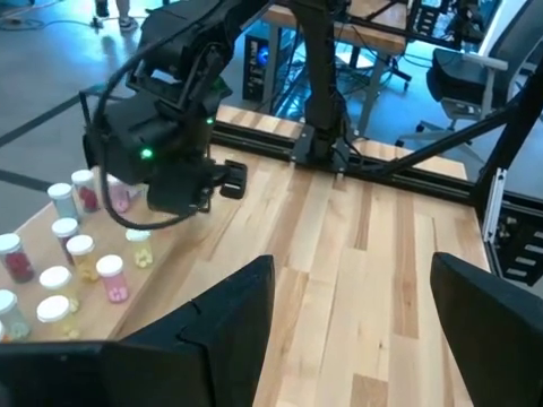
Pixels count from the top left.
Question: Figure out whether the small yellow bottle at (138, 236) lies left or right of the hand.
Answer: left

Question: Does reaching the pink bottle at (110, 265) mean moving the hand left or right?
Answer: left

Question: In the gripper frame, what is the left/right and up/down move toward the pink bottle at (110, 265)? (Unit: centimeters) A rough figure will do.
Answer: 25 left, 14 down

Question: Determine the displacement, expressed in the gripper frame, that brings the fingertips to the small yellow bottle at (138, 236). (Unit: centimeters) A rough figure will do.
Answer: 23 left, 13 down, 31 forward

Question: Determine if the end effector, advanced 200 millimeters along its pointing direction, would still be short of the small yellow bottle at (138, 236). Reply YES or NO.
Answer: YES

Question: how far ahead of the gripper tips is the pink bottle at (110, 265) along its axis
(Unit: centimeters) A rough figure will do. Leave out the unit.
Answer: 26

